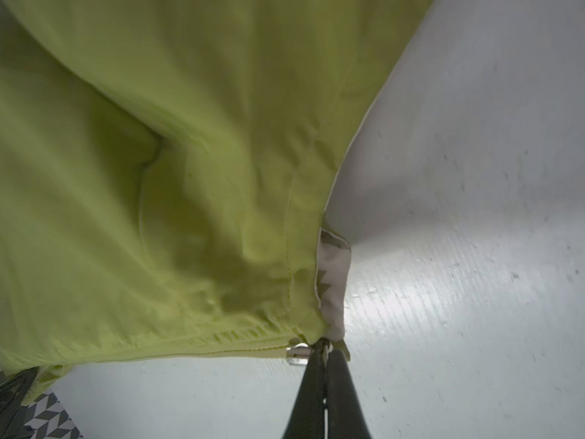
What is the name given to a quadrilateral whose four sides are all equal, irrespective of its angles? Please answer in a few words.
It is a rhombus
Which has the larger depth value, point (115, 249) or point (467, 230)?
Point (115, 249).
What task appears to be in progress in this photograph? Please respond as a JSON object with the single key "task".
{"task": "manipulating a yellow-green piece of fabric with a gripper"}
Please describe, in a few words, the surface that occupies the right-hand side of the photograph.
A pale, shiny, marked surface
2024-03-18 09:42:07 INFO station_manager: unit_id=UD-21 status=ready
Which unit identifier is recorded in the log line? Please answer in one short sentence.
The recorded unit identifier is UD-21.
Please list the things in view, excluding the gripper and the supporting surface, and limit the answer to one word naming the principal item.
Fabric
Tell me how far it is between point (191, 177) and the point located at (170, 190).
Approx. 1.3 centimetres.
